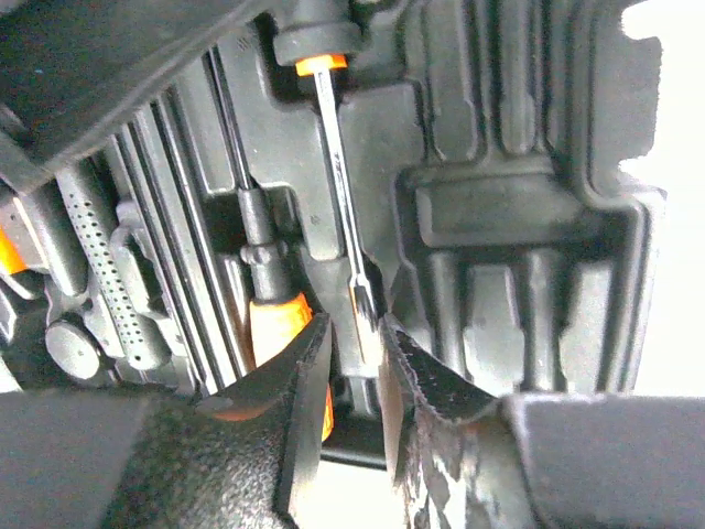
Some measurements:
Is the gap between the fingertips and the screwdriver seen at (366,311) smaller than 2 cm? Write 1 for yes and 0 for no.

1

